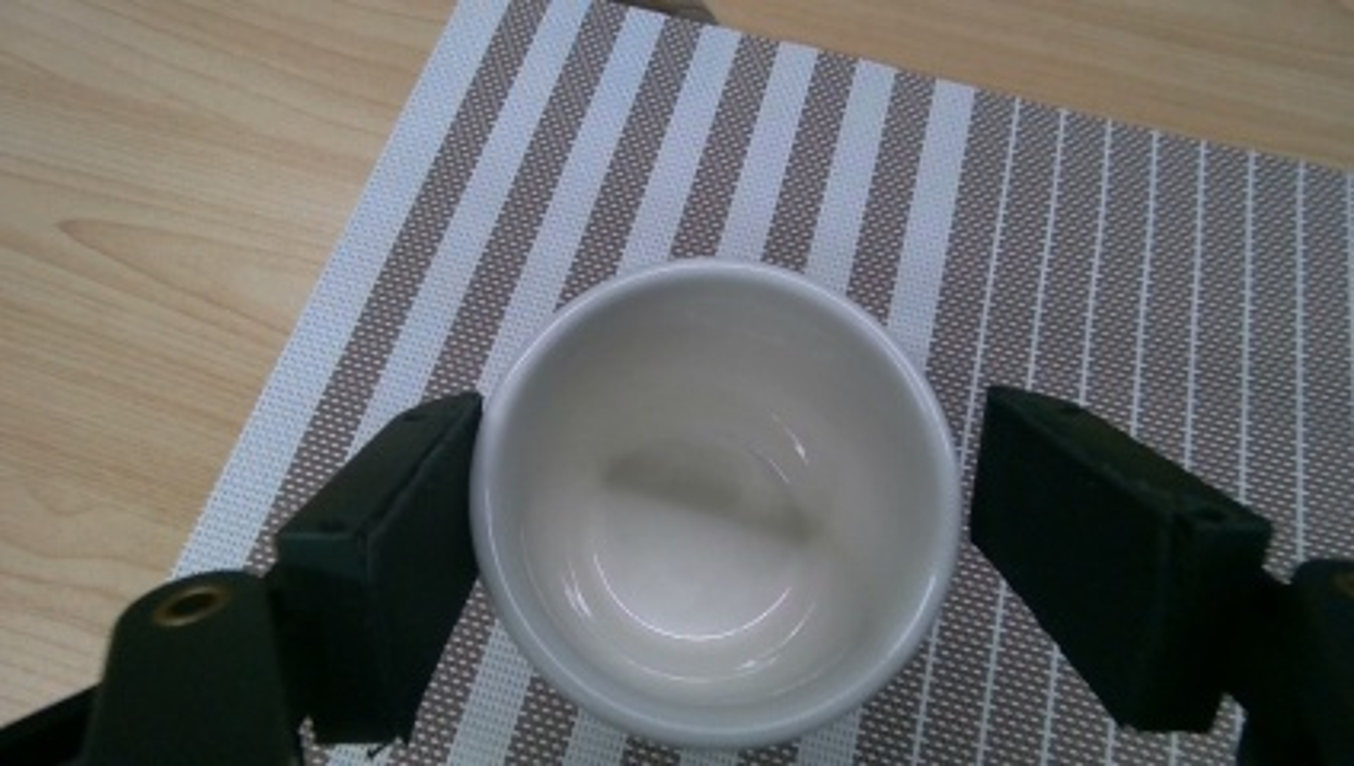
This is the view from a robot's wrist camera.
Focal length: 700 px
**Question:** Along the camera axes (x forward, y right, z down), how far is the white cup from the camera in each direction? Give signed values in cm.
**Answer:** 10.2, 0.6, 1.3

